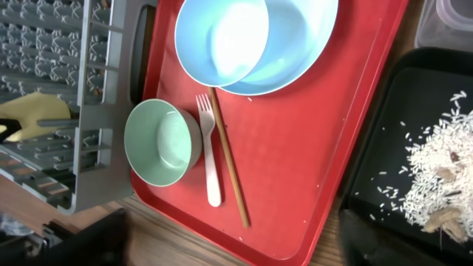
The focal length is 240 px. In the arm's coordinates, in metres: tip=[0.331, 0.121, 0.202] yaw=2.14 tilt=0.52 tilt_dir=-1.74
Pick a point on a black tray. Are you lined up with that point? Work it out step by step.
Black tray: pixel (431, 74)
Spot straight below the gripper: (303, 148)
Offset right in the picture ≈ 0.119 m
Offset up in the picture ≈ 0.080 m
Picture right, in the arm's axes = (cos(yaw), sin(yaw)) = (cos(2.14), sin(2.14)) = (-0.539, 0.842)
Picture up, in the arm's axes = (-sin(yaw), cos(yaw)) = (-0.842, -0.539)
Move = offset right × picture right + offset up × picture up = 0.119 × (-0.539, 0.842) + 0.080 × (-0.842, -0.539) = (-0.132, 0.057) m
Target = tip + move = (0.331, 0.121) + (-0.132, 0.057) = (0.199, 0.178) m
Length of the move = √((-0.132)² + 0.057²) = 0.144 m
Lined up (within 0.02 m)? 0.144 ≥ 0.02, so no
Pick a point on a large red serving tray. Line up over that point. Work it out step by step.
Large red serving tray: pixel (293, 128)
Spot straight below the gripper: (303, 148)
Offset right in the picture ≈ -0.013 m
Offset up in the picture ≈ 0.023 m
Picture right, in the arm's axes = (cos(yaw), sin(yaw)) = (cos(2.14), sin(2.14)) = (-0.539, 0.842)
Picture up, in the arm's axes = (-sin(yaw), cos(yaw)) = (-0.842, -0.539)
Move = offset right × picture right + offset up × picture up = -0.013 × (-0.539, 0.842) + 0.023 × (-0.842, -0.539) = (-0.012, -0.023) m
Target = tip + move = (0.331, 0.121) + (-0.012, -0.023) = (0.319, 0.098) m
Length of the move = √((-0.012)² + (-0.023)²) = 0.026 m
Lined up before moving (within 0.02 m)? 0.026 ≥ 0.02, so no
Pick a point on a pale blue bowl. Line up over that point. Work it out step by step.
Pale blue bowl: pixel (222, 26)
Spot straight below the gripper: (303, 148)
Offset right in the picture ≈ -0.106 m
Offset up in the picture ≈ 0.155 m
Picture right, in the arm's axes = (cos(yaw), sin(yaw)) = (cos(2.14), sin(2.14)) = (-0.539, 0.842)
Picture up, in the arm's axes = (-sin(yaw), cos(yaw)) = (-0.842, -0.539)
Move = offset right × picture right + offset up × picture up = -0.106 × (-0.539, 0.842) + 0.155 × (-0.842, -0.539) = (-0.073, -0.173) m
Target = tip + move = (0.331, 0.121) + (-0.073, -0.173) = (0.258, -0.052) m
Length of the move = √((-0.073)² + (-0.173)²) = 0.188 m
Lined up before moving (within 0.02 m)? 0.188 ≥ 0.02, so no
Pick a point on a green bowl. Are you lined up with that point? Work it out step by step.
Green bowl: pixel (163, 137)
Spot straight below the gripper: (303, 148)
Offset right in the picture ≈ -0.211 m
Offset up in the picture ≈ 0.002 m
Picture right, in the arm's axes = (cos(yaw), sin(yaw)) = (cos(2.14), sin(2.14)) = (-0.539, 0.842)
Picture up, in the arm's axes = (-sin(yaw), cos(yaw)) = (-0.842, -0.539)
Move = offset right × picture right + offset up × picture up = -0.211 × (-0.539, 0.842) + 0.002 × (-0.842, -0.539) = (0.112, -0.179) m
Target = tip + move = (0.331, 0.121) + (0.112, -0.179) = (0.443, -0.058) m
Length of the move = √(0.112² + (-0.179)²) = 0.211 m
Lined up (within 0.02 m)? 0.211 ≥ 0.02, so no
